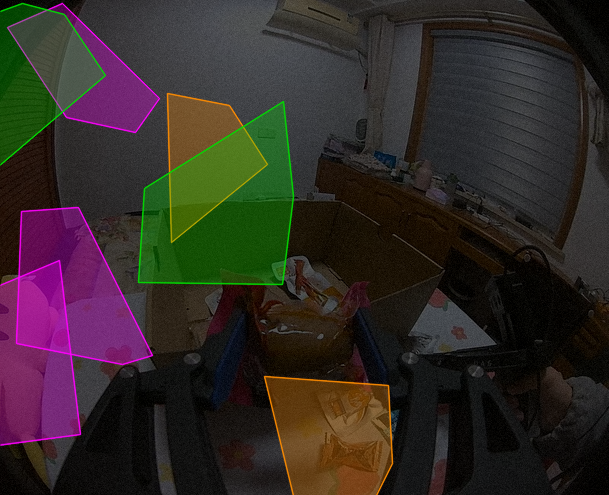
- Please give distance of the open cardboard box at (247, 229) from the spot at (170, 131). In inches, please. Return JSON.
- {"answer_in": 66}
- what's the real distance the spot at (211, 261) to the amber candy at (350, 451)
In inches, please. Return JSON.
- {"answer_in": 12}
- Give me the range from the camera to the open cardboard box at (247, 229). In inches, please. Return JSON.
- {"answer_in": 14}
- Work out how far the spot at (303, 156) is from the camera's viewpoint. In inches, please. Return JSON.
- {"answer_in": 83}
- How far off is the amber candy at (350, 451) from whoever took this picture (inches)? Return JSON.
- {"answer_in": 6}
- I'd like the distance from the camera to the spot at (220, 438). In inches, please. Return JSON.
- {"answer_in": 6}
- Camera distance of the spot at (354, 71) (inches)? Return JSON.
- {"answer_in": 70}
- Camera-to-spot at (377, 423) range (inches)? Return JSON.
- {"answer_in": 7}
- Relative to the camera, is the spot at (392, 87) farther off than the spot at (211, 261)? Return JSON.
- {"answer": true}
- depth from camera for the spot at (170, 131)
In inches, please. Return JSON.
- {"answer_in": 56}
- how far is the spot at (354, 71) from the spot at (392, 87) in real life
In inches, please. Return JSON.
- {"answer_in": 18}
